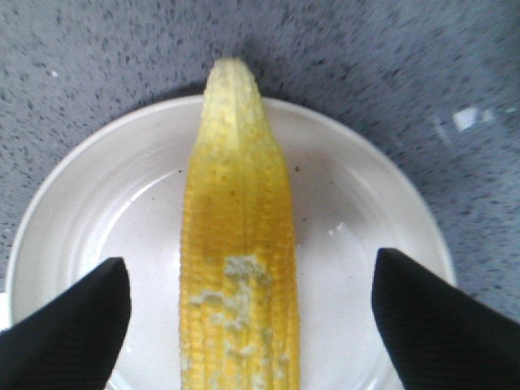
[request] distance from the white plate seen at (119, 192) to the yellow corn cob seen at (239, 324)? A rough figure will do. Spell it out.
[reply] eighty-three millimetres
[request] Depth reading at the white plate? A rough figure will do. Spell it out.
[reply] one hundred eighty-seven millimetres
